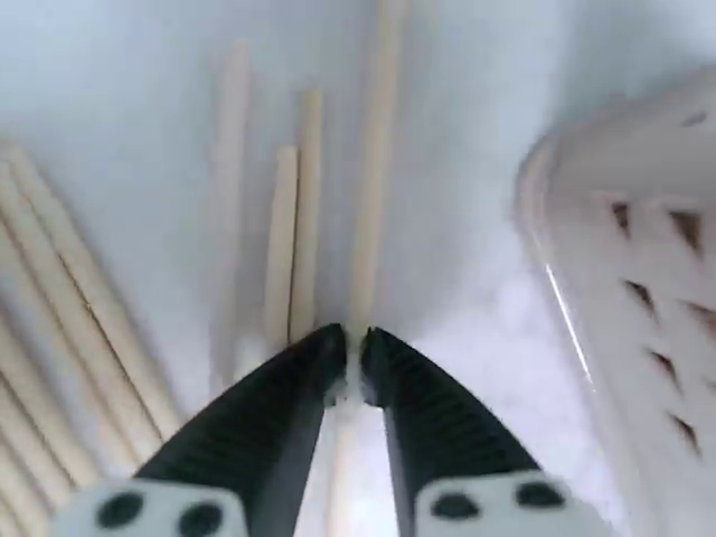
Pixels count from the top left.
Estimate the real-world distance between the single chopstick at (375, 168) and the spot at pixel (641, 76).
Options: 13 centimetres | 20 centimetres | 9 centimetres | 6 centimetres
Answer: 9 centimetres
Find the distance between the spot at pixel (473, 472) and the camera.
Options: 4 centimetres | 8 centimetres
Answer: 8 centimetres
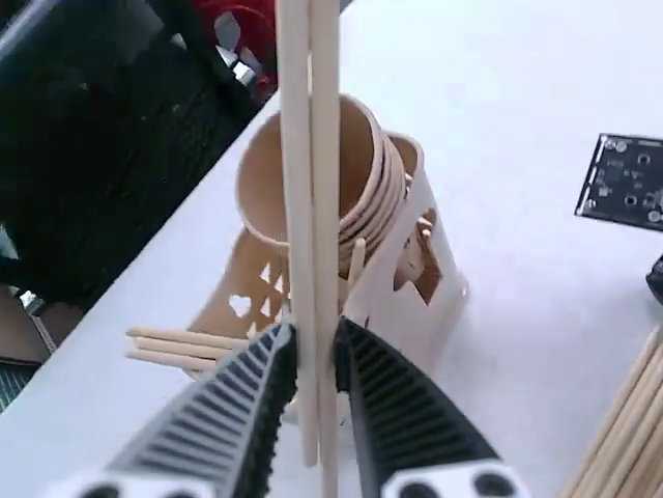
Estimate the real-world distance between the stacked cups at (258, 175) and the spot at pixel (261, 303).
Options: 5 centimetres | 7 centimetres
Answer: 7 centimetres
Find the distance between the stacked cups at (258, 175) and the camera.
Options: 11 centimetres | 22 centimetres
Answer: 22 centimetres
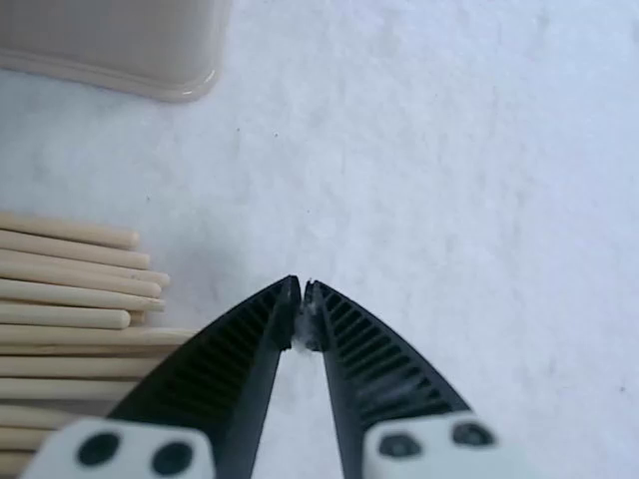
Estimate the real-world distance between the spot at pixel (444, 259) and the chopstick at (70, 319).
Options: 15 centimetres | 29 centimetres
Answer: 15 centimetres
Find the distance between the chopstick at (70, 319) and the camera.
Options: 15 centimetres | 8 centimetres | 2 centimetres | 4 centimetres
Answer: 15 centimetres
